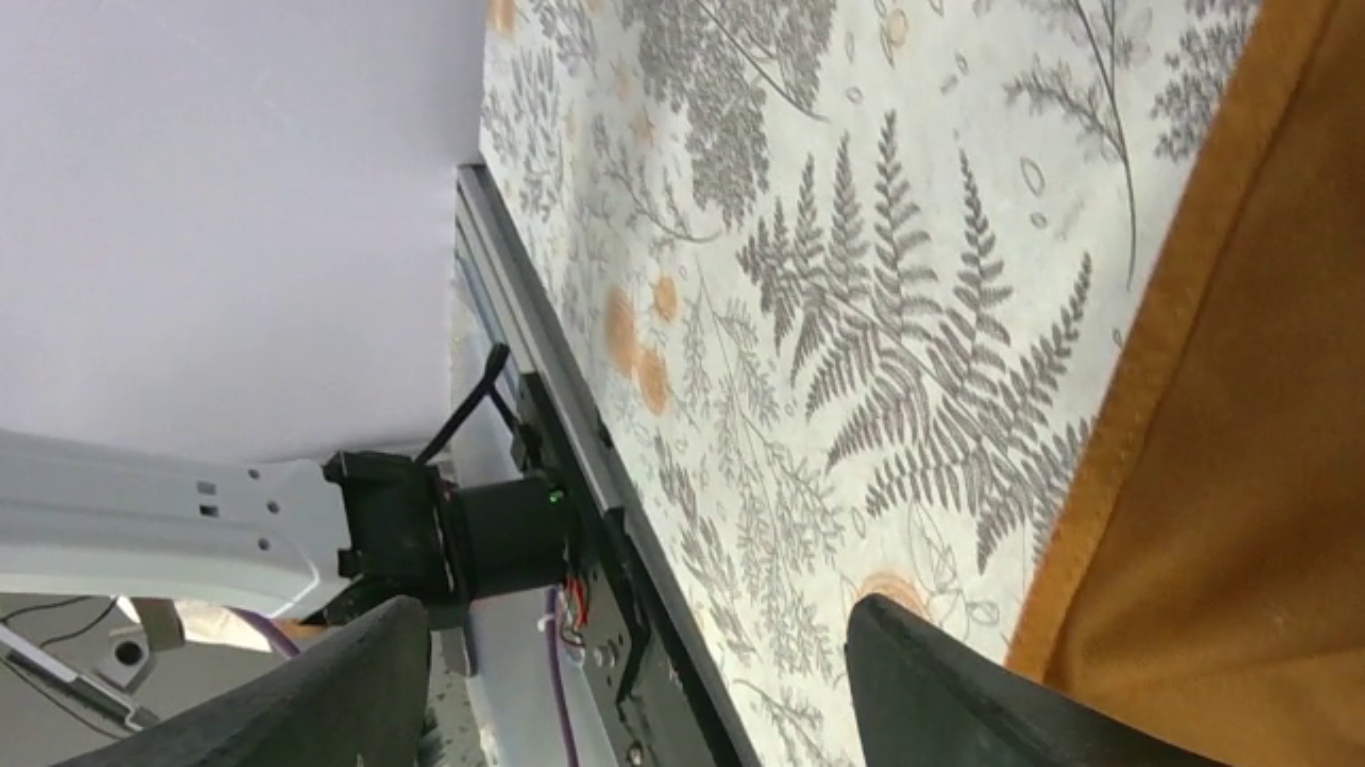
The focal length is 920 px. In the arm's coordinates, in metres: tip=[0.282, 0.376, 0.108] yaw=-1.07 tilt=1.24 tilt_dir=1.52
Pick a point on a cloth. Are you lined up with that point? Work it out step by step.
Cloth: at (1281, 604)
Going straight down, the gripper lands at: (1108, 518)
Error right in the image: about 0.040 m
Error up in the image: about 0.001 m
Image right, in the arm's axes = (cos(yaw), sin(yaw)) = (cos(-1.07), sin(-1.07)) = (0.480, -0.877)
Image up, in the arm's axes = (-sin(yaw), cos(yaw)) = (0.877, 0.480)
Move = error right * image right + error up * image up = 0.040 * (0.480, -0.877) + 0.001 * (0.877, 0.480) = (0.020, -0.035) m
Target = tip + move = (0.282, 0.376) + (0.020, -0.035) = (0.302, 0.341) m
Distance to move = sqrt(0.020^2 + (-0.035)^2) = 0.040 m
Lined up (within 0.02 m)? 0.040 >= 0.02, so no
